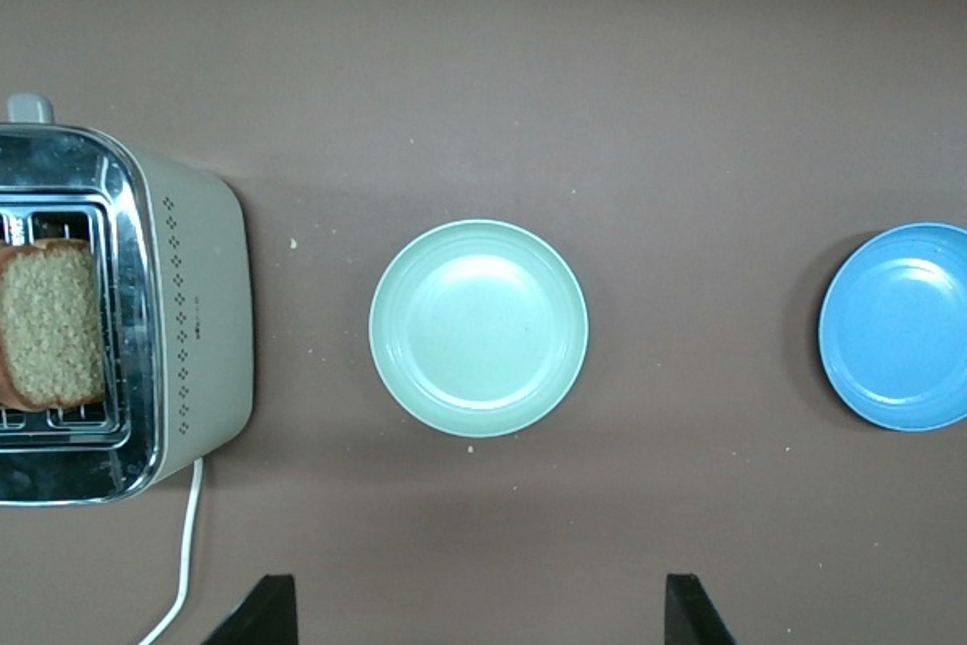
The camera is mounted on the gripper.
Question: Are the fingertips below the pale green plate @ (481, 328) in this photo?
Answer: yes

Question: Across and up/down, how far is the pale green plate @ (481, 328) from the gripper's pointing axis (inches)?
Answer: 1.2 in to the left and 1.8 in up

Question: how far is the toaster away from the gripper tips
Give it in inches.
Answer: 15.1 in

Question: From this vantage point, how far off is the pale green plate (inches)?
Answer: 23.1 in

